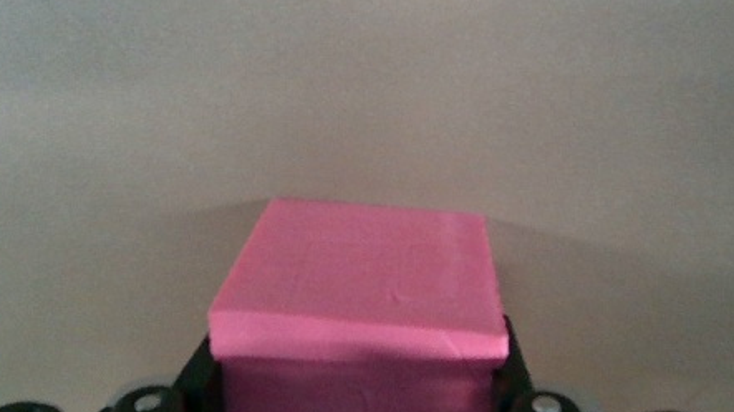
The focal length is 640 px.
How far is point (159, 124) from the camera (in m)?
0.17
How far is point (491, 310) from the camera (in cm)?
13.5
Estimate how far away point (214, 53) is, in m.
0.17
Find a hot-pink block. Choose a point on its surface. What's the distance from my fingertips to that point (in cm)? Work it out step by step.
Where the fingertips would meet: at (364, 365), depth: about 16.4 cm
Hot-pink block: at (357, 326), depth: about 12.8 cm
Forward = object depth - fingertip depth = 12.8 - 16.4 = -3.6 cm
Right of the fingertips: about 0.1 cm
Down from the fingertips: about -2.1 cm
Straight-line distance = sqrt(forward^2 + right^2 + down^2) = sqrt((-3.6)^2 + 0.1^2 + (-2.1)^2) = 4.2 cm
